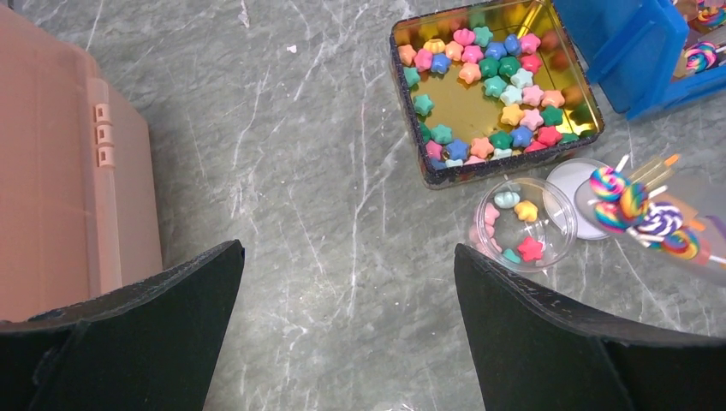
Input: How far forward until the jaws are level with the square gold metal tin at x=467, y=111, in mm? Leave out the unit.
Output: 257
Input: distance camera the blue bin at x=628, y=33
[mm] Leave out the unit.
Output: 337
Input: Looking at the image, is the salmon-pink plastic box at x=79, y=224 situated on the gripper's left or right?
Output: left
